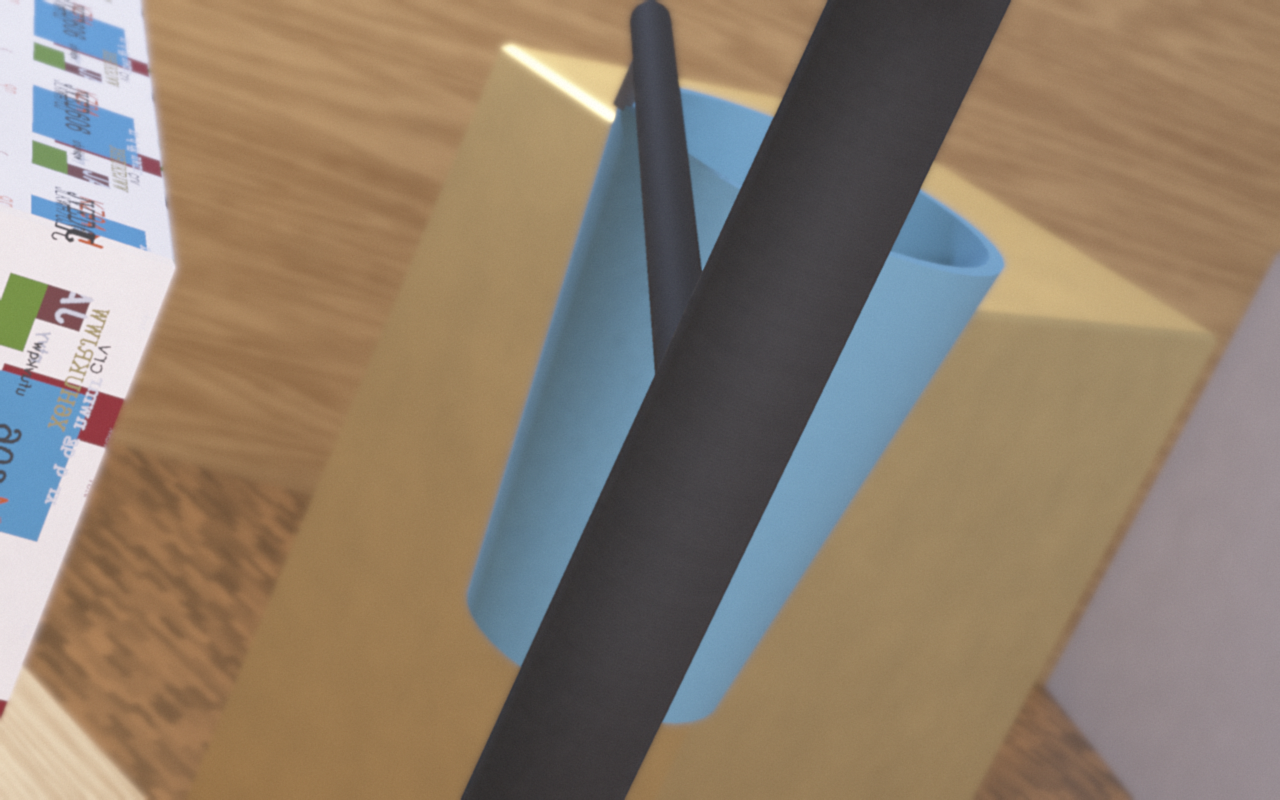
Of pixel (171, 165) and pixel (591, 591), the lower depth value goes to pixel (591, 591).
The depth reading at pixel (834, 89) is 0.26 m.
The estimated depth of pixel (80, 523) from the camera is 3.09 m.
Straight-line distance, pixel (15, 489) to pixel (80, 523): 2.79 m.
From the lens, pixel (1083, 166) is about 3.58 m away.
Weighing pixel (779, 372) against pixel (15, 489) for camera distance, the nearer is pixel (779, 372).
